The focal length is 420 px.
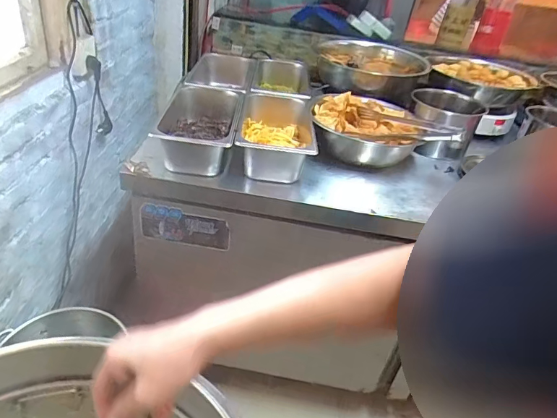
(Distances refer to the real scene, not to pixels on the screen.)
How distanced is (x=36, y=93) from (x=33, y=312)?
19.80 inches

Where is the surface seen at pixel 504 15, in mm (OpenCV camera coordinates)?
(740, -635, 1433)

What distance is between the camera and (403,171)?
1058mm

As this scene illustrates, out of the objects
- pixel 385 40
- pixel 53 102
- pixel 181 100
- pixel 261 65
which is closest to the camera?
pixel 53 102

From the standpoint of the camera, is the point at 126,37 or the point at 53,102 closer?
the point at 53,102

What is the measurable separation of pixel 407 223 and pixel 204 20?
3.488 feet

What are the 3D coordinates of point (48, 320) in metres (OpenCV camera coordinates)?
(-0.469, 0.226, 0.827)

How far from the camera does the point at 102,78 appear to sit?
3.618 ft

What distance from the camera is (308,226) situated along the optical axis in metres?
0.936

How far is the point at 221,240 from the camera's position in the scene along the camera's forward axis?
0.973 m

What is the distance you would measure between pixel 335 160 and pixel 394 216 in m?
0.205

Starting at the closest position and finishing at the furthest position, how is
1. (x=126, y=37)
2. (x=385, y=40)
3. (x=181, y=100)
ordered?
(x=181, y=100) < (x=126, y=37) < (x=385, y=40)

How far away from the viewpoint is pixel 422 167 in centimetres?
107.8

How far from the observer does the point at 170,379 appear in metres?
0.349

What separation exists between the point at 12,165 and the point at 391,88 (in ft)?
3.185

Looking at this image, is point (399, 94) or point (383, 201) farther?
point (399, 94)

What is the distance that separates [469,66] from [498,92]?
6.71 inches

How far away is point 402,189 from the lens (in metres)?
0.996

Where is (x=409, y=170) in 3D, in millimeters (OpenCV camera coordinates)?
(323, -95, 1063)

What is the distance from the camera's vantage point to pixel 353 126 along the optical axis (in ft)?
3.639

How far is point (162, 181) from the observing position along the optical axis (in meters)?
0.872

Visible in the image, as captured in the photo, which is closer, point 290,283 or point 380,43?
point 290,283

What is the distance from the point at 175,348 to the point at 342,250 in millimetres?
670
